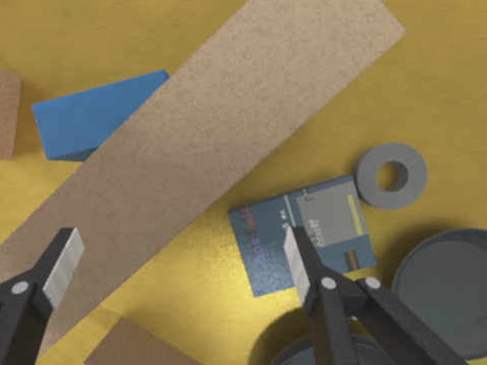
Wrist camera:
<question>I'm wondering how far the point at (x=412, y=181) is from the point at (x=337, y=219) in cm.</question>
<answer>8.8</answer>
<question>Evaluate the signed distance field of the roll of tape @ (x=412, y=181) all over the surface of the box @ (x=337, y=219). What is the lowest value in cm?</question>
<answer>0.9</answer>
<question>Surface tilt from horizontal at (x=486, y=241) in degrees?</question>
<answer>48</answer>
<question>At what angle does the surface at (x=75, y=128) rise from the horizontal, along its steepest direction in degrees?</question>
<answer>0</answer>
